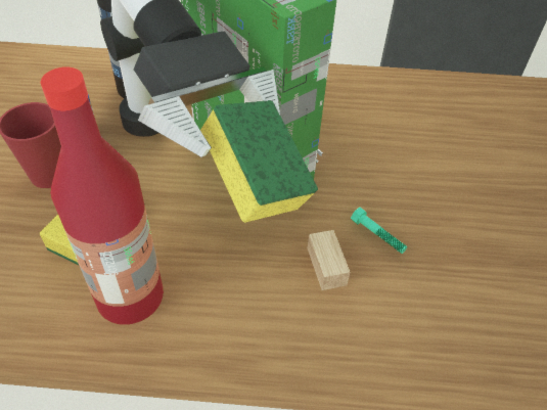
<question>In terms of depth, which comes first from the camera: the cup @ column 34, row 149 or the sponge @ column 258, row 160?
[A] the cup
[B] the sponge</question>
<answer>[B]</answer>
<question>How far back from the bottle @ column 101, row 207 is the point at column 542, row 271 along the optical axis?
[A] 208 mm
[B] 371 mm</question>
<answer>[A]</answer>
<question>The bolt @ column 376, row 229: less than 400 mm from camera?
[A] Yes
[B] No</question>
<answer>[B]</answer>
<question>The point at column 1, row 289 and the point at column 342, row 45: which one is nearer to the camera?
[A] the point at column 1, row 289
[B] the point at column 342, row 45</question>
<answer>[A]</answer>
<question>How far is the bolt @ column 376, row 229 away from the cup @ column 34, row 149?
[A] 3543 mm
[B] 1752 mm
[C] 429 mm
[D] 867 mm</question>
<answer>[C]</answer>
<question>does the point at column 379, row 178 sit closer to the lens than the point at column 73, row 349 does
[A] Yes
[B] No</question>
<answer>[B]</answer>
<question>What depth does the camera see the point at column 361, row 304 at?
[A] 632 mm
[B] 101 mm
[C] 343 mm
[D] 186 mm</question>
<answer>[A]</answer>
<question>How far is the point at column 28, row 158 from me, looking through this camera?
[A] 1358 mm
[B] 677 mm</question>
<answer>[B]</answer>
